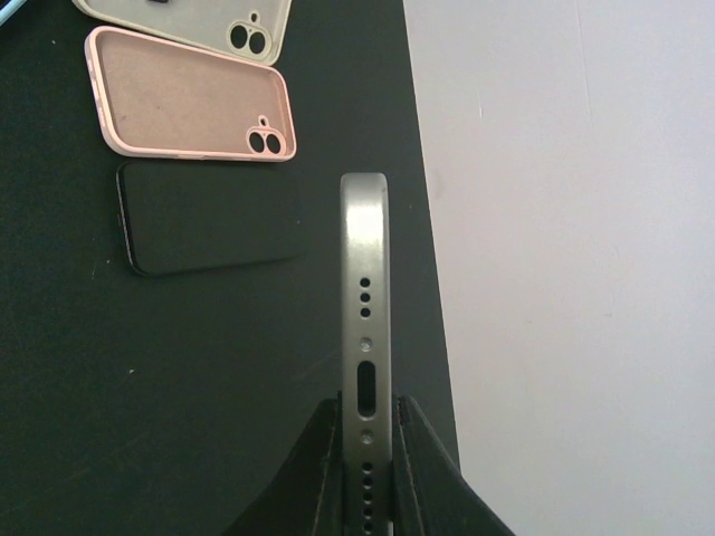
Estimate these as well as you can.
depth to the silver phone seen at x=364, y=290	79 mm.
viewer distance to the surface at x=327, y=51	424 mm.
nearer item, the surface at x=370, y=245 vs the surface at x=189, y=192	The surface at x=370, y=245.
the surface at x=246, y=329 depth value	321 mm.
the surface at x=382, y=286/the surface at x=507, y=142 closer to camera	The surface at x=382, y=286.
